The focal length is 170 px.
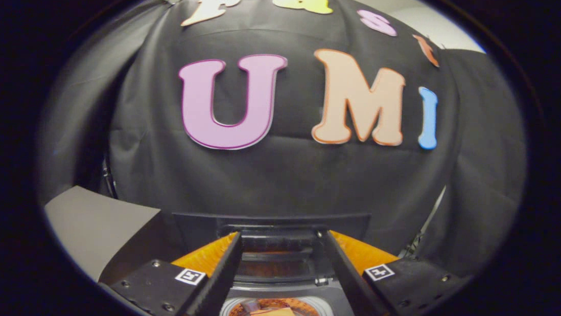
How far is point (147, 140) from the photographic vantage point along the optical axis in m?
0.417

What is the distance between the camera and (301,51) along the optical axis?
38.9cm

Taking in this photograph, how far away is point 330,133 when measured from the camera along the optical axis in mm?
441

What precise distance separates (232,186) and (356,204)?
40.9 cm

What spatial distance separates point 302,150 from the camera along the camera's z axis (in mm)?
462

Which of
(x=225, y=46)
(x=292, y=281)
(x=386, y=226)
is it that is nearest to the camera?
(x=292, y=281)

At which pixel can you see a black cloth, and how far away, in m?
(282, 181), 0.481 m

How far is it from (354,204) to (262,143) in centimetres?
37.6

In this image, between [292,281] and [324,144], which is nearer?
[292,281]

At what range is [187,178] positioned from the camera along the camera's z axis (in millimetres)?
445

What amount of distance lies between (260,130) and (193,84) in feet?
0.863

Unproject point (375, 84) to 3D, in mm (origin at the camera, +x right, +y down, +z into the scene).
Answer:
(290, -266, 410)

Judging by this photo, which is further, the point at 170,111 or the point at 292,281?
the point at 170,111

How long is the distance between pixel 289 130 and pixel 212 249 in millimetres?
390

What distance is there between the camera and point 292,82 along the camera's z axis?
0.415 m

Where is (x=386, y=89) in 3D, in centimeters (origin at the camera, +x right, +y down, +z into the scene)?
(33.2, -25.9, 41.4)

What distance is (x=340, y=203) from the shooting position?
0.502 m

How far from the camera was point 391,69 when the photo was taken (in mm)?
401
